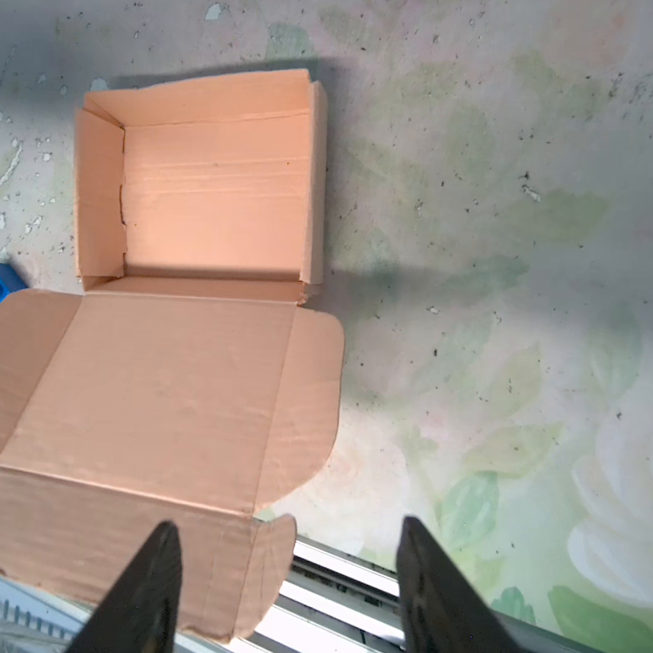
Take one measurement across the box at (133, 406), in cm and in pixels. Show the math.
Physical span: about 25.0 cm
Opposite edges: (67, 596), (251, 73)
Apparent span = sqrt((251 - 67)^2 + (596 - 73)^2) = 554 px
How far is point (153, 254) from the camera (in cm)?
29.7
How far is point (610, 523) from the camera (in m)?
0.224
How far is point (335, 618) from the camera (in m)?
0.267
